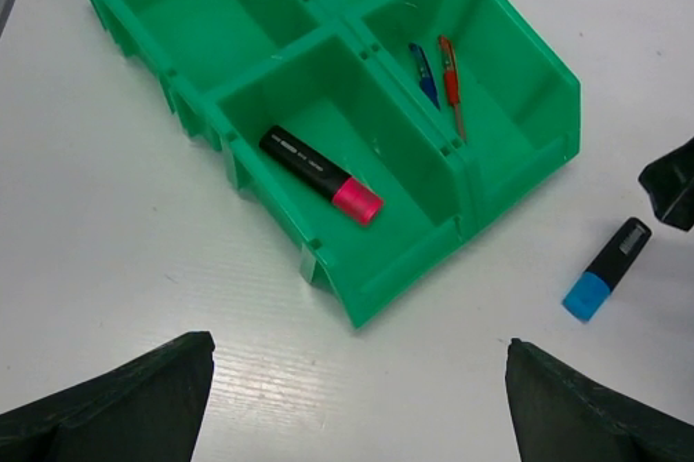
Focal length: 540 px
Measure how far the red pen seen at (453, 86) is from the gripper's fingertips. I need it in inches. roughly 15 inches
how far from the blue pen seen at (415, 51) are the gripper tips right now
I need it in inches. roughly 15 inches
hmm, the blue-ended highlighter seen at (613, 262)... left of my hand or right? right
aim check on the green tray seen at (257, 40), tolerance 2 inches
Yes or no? no
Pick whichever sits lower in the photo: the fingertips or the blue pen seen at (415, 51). the fingertips
